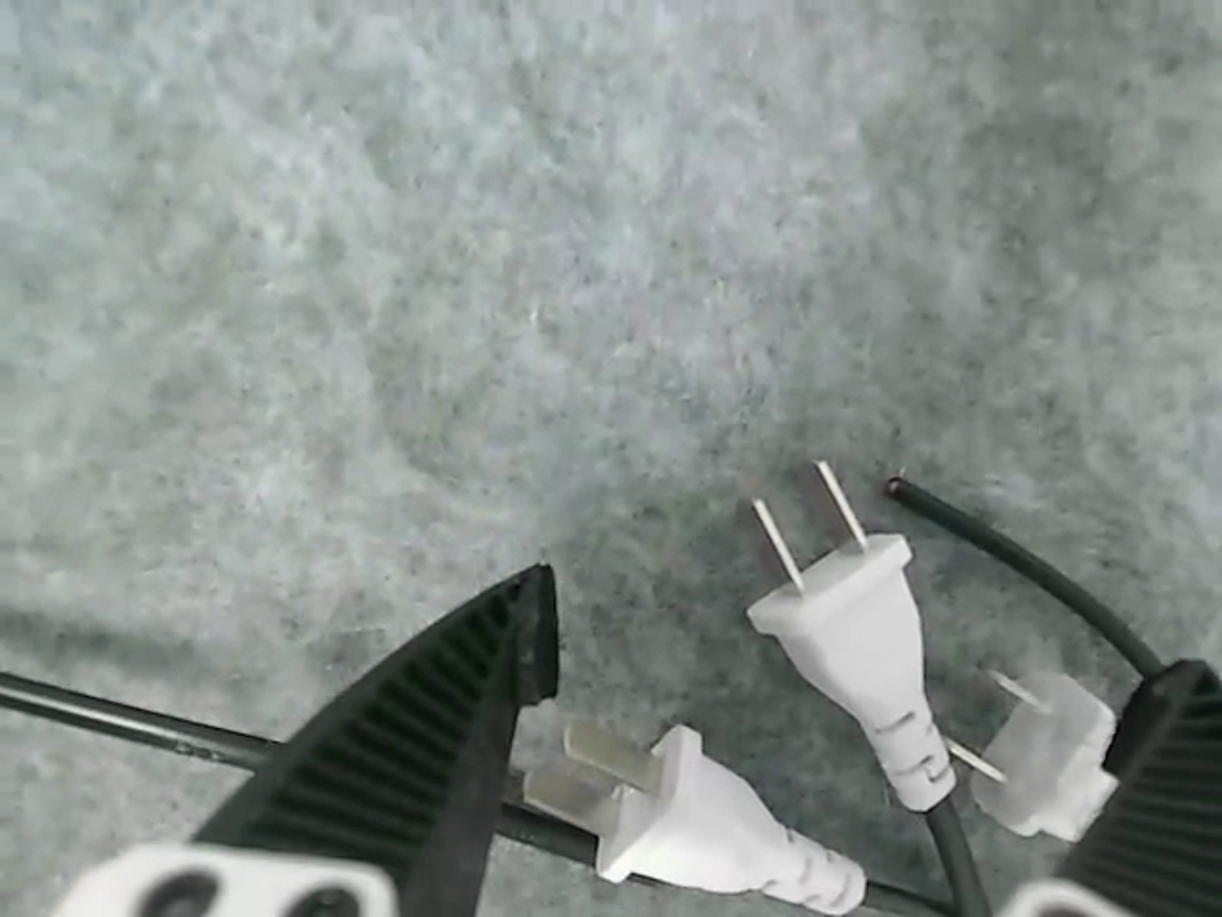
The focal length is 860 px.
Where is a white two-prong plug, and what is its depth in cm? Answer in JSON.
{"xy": [1051, 746], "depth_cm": 13.5}
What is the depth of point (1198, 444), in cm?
13.9
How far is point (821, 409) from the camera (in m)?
0.133
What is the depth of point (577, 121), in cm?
12.5
